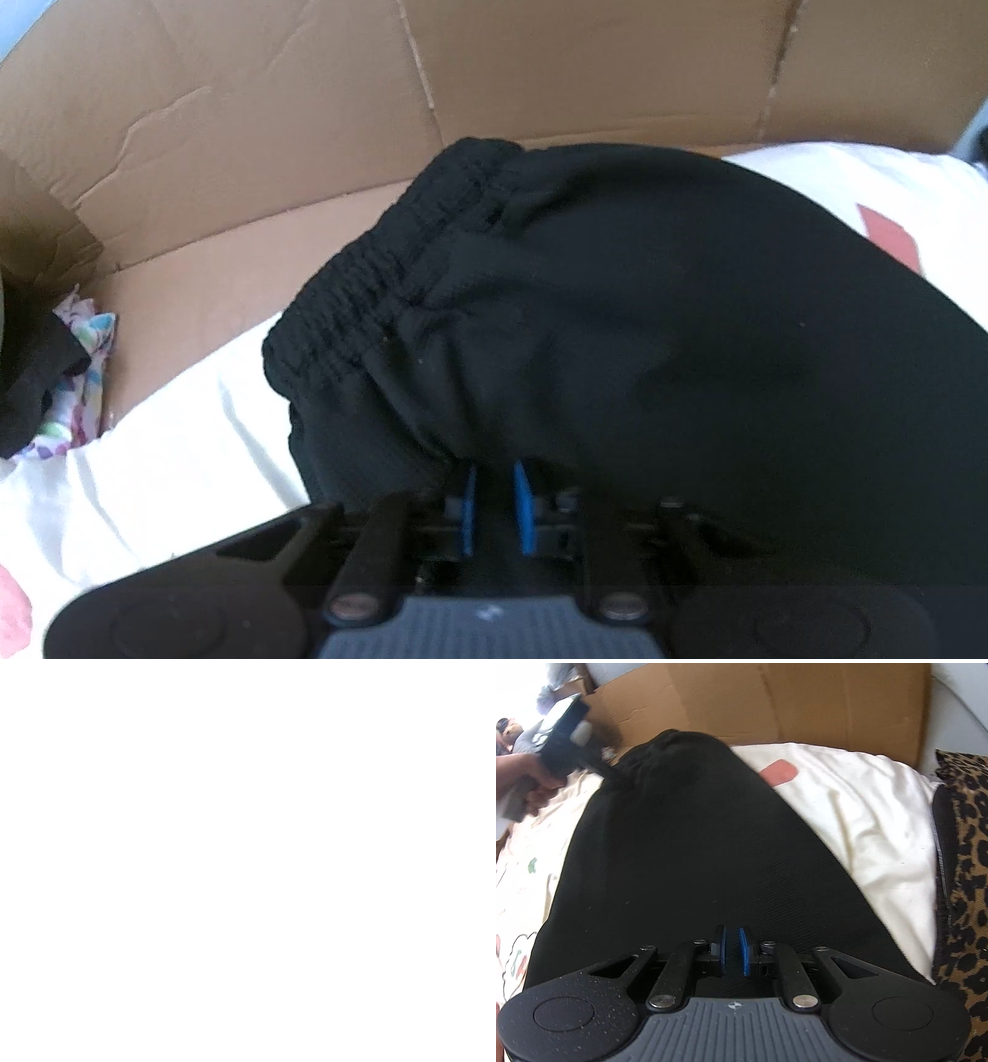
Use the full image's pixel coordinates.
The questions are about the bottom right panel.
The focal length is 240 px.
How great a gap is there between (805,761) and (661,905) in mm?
257

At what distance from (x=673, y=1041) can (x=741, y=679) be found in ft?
1.39

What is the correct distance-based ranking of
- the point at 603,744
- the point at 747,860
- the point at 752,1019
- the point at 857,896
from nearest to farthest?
1. the point at 752,1019
2. the point at 857,896
3. the point at 747,860
4. the point at 603,744

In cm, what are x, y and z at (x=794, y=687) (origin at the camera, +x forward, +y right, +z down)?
(27.4, 7.7, -25.2)

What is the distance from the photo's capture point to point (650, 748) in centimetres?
37.5

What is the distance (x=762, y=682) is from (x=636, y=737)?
0.45 m

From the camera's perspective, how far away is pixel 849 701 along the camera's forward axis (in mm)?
248

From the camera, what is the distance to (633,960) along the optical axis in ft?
0.24

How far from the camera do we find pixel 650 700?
44.1 cm

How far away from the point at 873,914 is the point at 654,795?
293 mm

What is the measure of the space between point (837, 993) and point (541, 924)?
365mm

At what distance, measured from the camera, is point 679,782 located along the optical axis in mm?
308

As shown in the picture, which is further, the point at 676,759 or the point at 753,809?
the point at 676,759

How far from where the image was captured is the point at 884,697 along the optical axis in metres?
0.21

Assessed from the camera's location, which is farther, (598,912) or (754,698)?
(754,698)

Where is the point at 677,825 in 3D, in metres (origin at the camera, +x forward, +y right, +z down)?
(0.268, -0.073, -0.043)

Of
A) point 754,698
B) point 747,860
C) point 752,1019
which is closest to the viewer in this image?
point 752,1019

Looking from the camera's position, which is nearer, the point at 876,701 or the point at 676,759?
the point at 876,701

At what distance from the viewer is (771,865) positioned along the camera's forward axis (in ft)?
0.70

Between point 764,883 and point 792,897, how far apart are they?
29 millimetres

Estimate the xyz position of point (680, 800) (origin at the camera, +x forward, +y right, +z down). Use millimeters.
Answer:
(289, -77, -78)

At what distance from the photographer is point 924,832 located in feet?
0.63

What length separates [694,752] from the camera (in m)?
0.34
